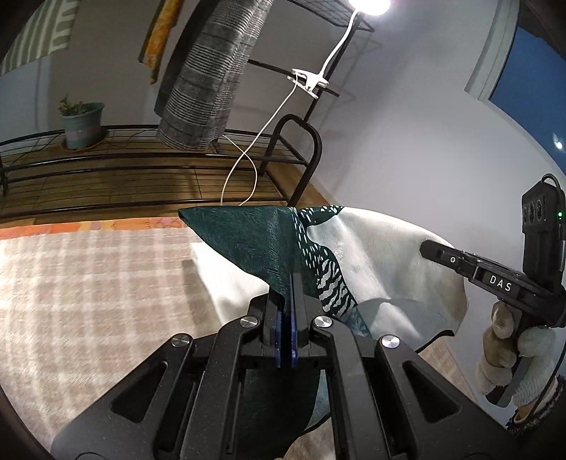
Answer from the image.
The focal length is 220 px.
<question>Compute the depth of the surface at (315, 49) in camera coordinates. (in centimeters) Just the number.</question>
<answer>94.8</answer>
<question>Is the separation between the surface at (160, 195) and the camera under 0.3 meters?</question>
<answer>no</answer>
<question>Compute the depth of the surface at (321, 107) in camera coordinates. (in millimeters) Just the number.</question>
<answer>1198</answer>
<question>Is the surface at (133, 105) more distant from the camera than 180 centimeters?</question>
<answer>no</answer>
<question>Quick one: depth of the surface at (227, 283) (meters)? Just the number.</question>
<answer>0.219</answer>
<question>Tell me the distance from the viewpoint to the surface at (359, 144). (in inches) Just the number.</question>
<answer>40.4</answer>
